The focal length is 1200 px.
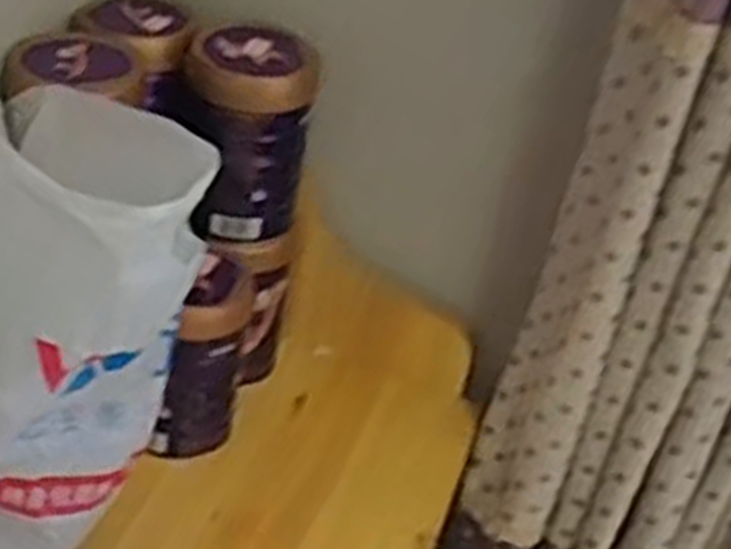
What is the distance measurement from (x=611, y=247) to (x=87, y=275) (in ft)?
1.757

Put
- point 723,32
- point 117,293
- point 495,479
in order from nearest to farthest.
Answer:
point 117,293 < point 723,32 < point 495,479

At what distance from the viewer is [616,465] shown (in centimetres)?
127.7

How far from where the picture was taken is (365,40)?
161.3 cm

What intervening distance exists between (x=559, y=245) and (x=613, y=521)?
0.296 meters

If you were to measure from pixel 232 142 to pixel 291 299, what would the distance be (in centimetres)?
25.0

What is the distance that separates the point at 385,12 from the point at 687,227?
57.2cm

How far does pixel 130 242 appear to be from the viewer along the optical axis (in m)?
0.828

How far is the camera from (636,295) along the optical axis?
1193mm

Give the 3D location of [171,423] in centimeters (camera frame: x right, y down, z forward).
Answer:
(-20.1, 15.4, 122.1)

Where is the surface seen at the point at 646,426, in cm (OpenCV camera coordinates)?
(27.3, 15.1, 124.2)

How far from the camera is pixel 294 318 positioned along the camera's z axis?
1406 millimetres

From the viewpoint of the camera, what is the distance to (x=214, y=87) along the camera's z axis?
1177 mm

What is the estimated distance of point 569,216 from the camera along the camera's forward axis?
1.258 m

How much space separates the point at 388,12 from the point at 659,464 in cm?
66.0

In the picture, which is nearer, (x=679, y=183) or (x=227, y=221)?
(x=679, y=183)

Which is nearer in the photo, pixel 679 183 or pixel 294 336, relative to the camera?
pixel 679 183

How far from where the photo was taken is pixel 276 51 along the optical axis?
120.9 centimetres

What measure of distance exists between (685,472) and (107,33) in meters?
0.740

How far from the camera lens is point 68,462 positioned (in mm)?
933

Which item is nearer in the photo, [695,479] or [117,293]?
[117,293]

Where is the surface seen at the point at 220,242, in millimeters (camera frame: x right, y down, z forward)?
(-156, -34, 1275)

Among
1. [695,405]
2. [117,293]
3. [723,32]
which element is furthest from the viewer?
[695,405]
